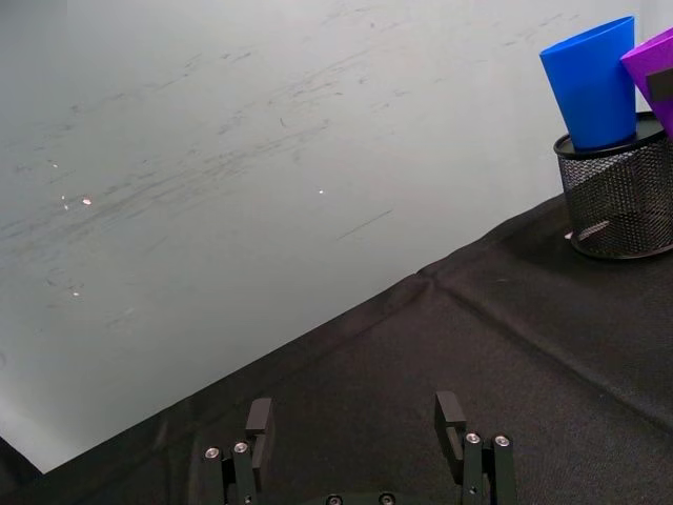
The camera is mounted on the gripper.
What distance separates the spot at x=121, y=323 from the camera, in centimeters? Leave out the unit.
64.5
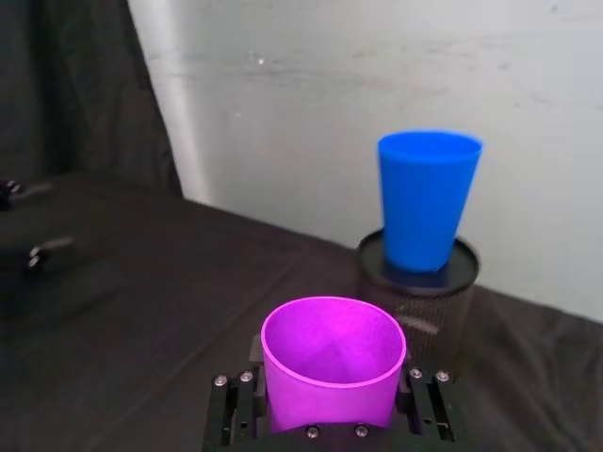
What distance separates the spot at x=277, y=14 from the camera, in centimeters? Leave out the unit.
69.1
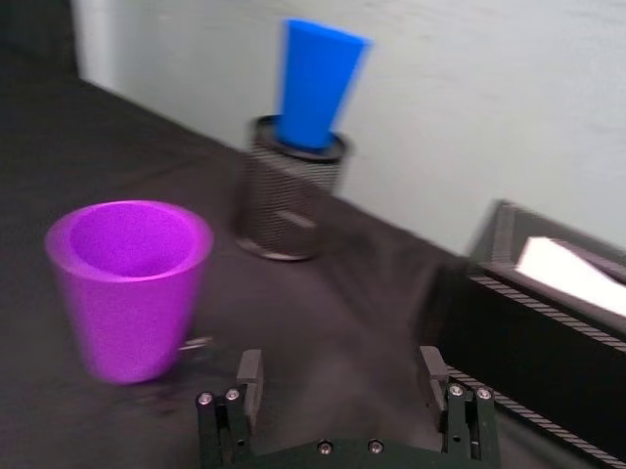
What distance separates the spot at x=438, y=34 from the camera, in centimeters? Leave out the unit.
59.6
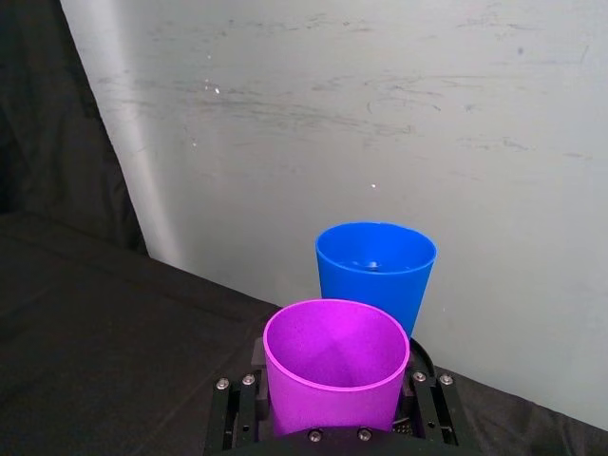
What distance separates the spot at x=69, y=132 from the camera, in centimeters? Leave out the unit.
75.7
